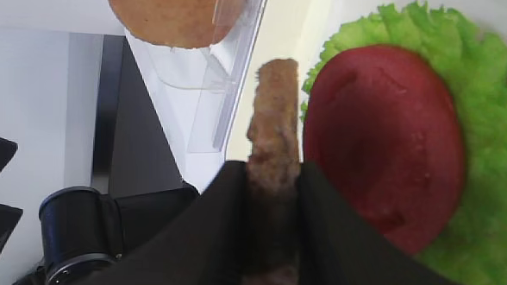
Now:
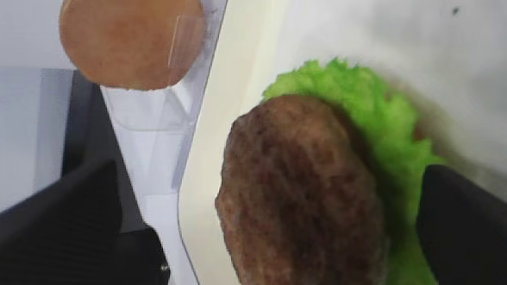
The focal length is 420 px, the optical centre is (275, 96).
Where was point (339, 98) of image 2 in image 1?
[417, 44]
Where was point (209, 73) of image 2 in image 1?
[260, 28]
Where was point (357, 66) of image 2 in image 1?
[442, 7]
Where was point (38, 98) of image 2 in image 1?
[67, 65]
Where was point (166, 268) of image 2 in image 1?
hidden
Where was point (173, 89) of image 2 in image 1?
[213, 49]
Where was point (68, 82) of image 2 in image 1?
[98, 47]
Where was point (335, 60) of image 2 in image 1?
[415, 2]
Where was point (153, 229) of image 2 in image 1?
[193, 187]
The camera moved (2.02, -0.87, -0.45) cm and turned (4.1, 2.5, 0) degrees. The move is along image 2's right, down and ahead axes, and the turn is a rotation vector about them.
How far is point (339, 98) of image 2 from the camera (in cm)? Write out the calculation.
Same point in image 1: (417, 44)
Lens distortion: small
With the camera's turn undone = (417, 44) rotated by (-4.1, -2.5, 0) degrees = (396, 75)
Shift in x = 396 - 339 = 57 px
Pixels from centre = 396 - 275 = 121 px
Depth = (focal length * move right - pixels from centre * move ahead) / shift = (420 * 2.02 - 121 * (-0.45)) / 57 = (848.4 - (-54.45)) / 57 = 902.85 / 57 = 15.8 cm
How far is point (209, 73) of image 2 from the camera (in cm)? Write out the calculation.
Same point in image 1: (260, 28)
Lens distortion: small
With the camera's turn undone = (260, 28) rotated by (-4.1, -2.5, 0) degrees = (242, 58)
Shift in x = 242 - 209 = 33 px
Pixels from centre = 242 - 275 = -33 px
Depth = (focal length * move right - pixels from centre * move ahead) / shift = (420 * 2.02 - (-33) * (-0.45)) / 33 = (848.4 - 14.85) / 33 = 833.55 / 33 = 25.3 cm
